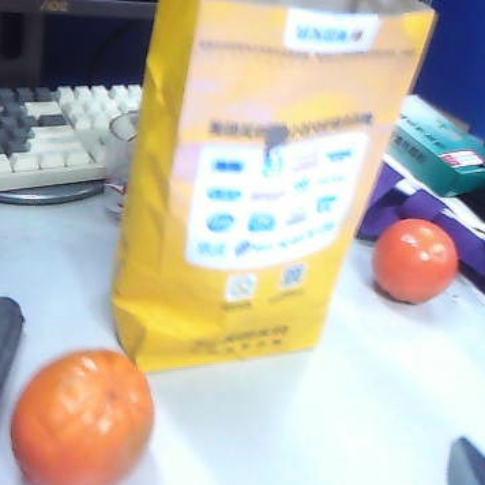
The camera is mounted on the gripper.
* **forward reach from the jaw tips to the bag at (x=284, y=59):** 25 cm
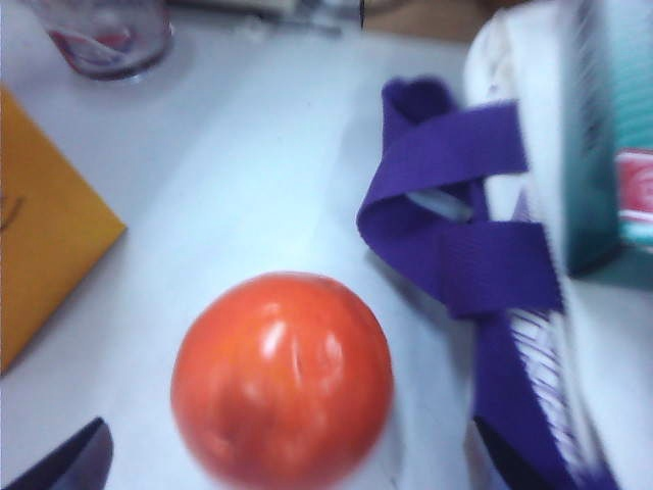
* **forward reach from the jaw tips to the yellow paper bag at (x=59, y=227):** 12 cm
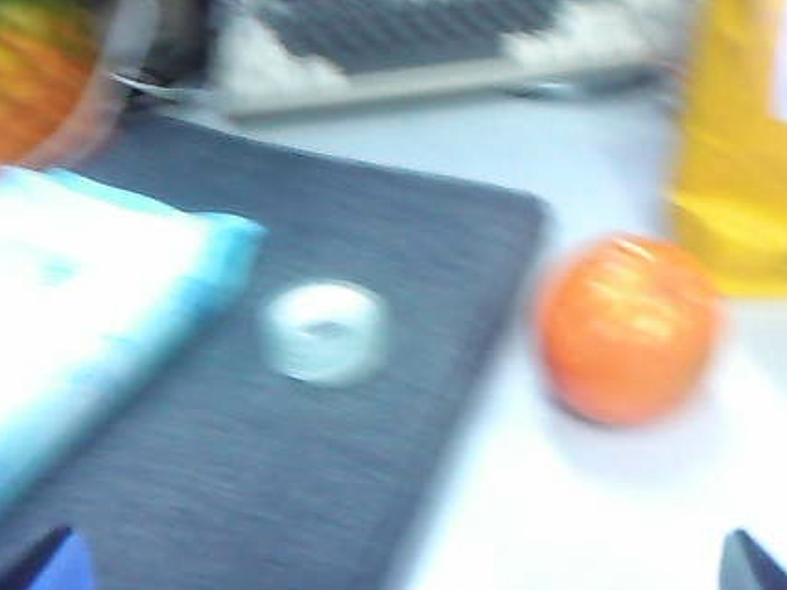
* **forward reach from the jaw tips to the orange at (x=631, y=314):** 19 cm
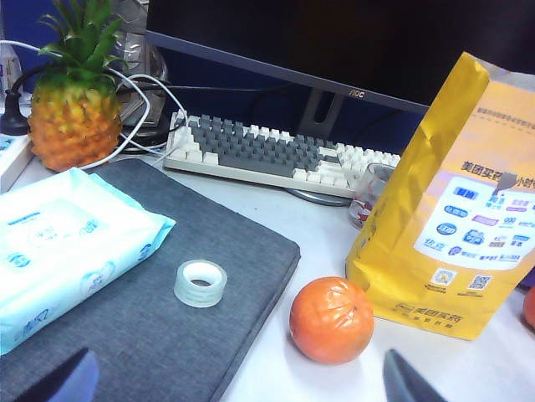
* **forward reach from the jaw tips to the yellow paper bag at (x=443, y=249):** 23 cm
